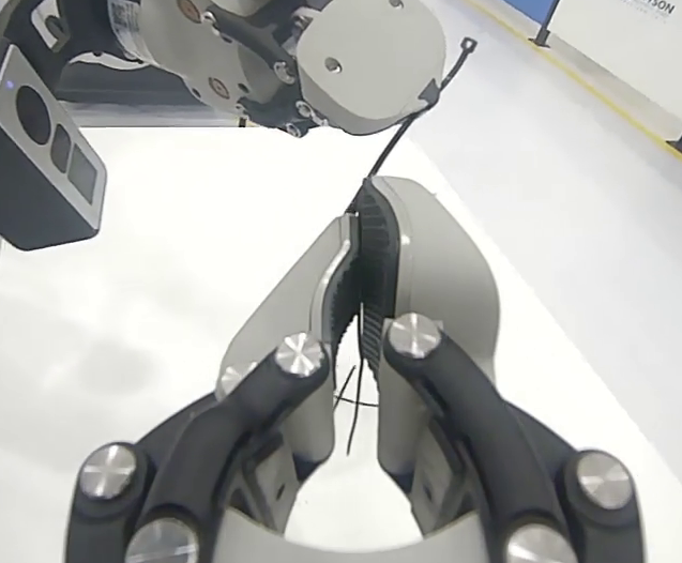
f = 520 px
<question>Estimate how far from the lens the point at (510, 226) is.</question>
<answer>around 193.1 cm</answer>
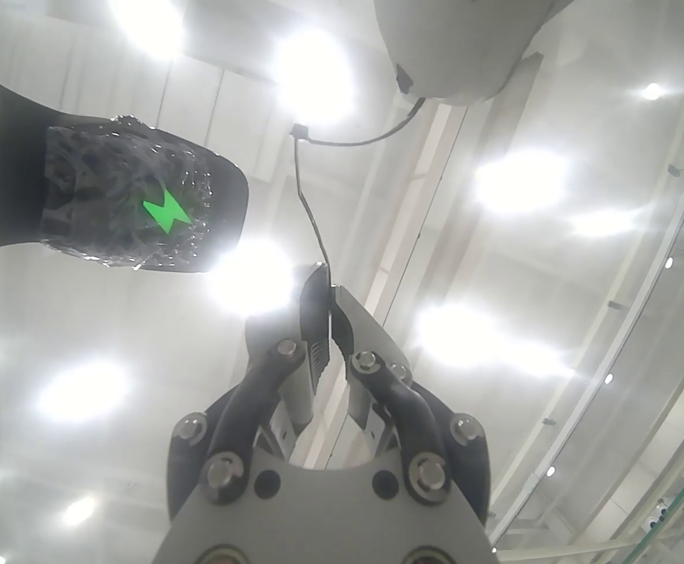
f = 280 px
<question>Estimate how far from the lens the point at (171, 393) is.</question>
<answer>around 382.4 cm</answer>
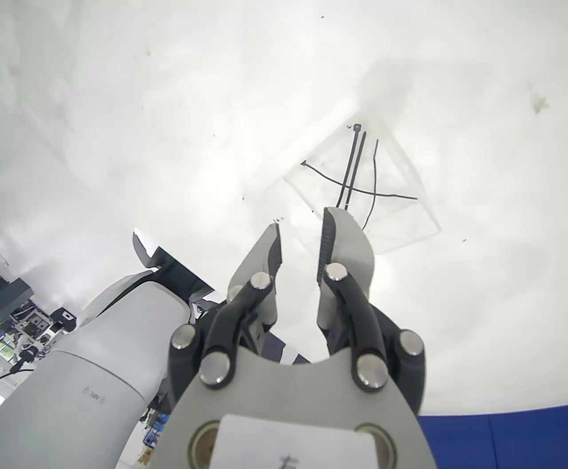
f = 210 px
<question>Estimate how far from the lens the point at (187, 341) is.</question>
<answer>around 6.7 cm</answer>
